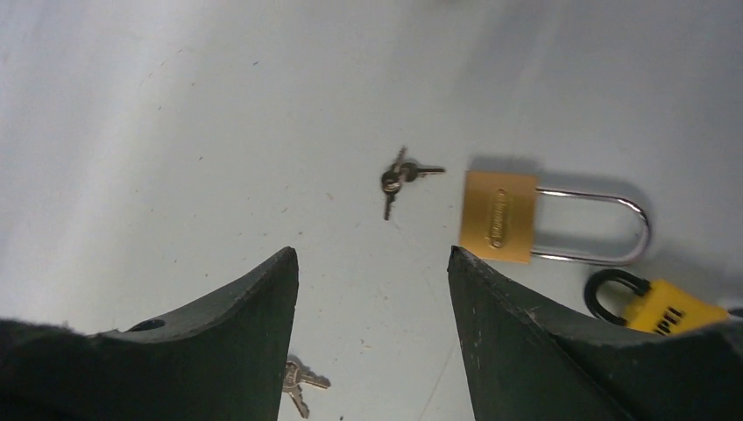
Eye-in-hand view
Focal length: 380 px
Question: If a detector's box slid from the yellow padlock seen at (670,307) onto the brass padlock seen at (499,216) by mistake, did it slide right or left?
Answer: left

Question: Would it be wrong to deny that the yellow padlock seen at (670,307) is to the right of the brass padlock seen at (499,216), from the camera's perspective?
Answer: yes

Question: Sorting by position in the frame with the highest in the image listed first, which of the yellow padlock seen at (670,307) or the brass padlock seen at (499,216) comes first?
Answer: the brass padlock

